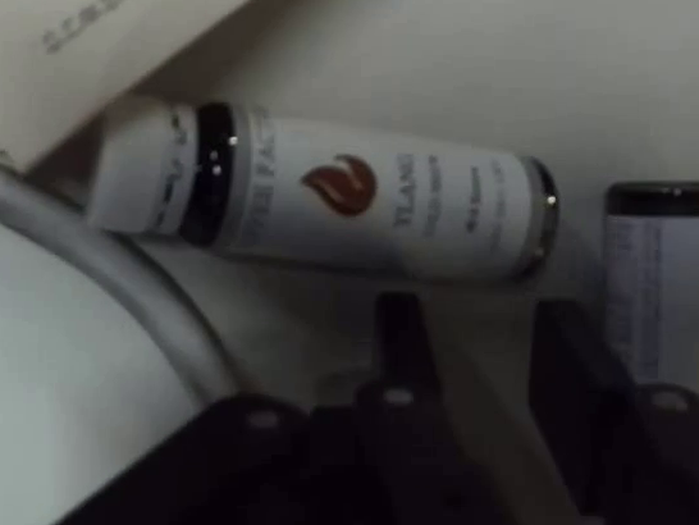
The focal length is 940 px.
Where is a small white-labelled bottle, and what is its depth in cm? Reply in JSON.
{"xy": [289, 190], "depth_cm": 14.9}
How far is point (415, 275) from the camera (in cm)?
17.3
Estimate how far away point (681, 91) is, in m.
0.198
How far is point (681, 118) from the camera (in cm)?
19.9
